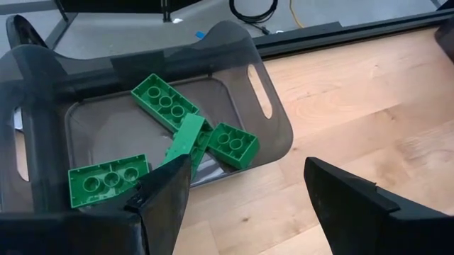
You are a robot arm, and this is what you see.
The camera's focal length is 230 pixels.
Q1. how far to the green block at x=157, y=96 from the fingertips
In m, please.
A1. Something like 0.158 m.

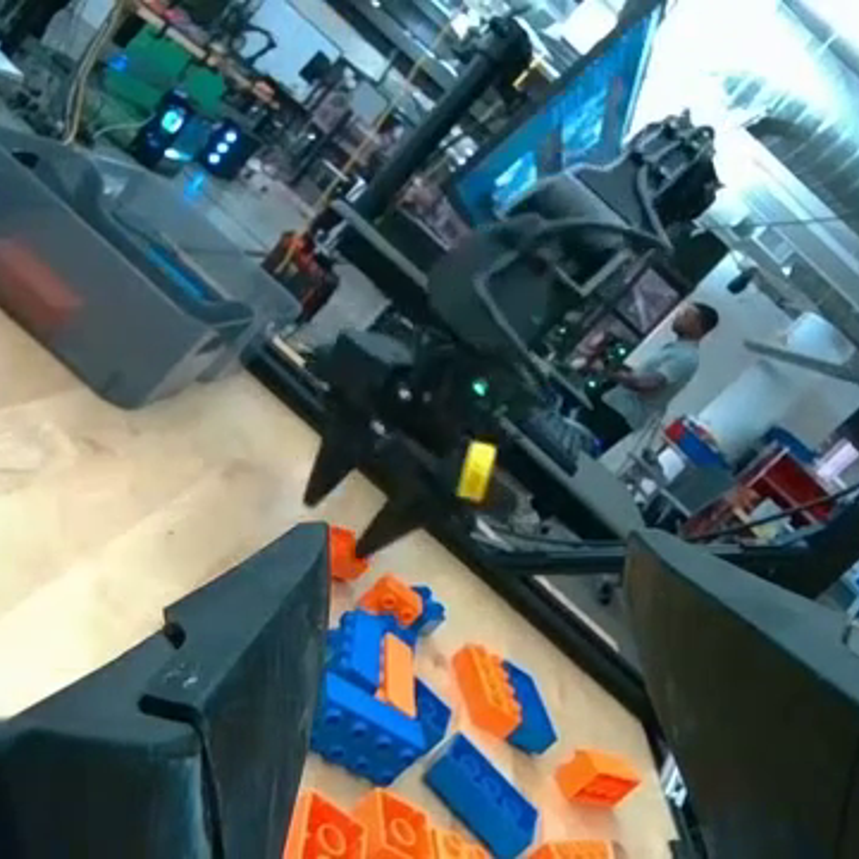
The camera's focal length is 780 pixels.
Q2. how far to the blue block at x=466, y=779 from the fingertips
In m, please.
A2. Something like 0.357 m.

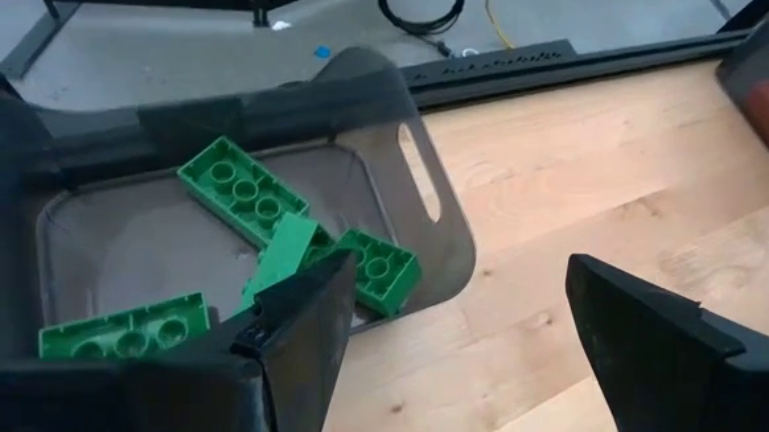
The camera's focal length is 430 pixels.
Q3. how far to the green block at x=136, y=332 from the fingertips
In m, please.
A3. Something like 0.179 m.

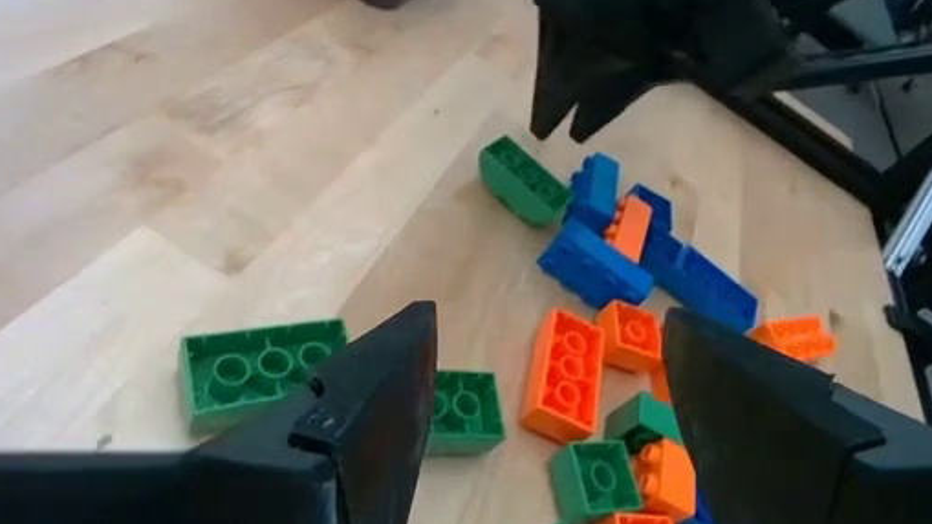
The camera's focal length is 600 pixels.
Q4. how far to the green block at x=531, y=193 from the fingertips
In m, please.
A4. Something like 0.276 m.

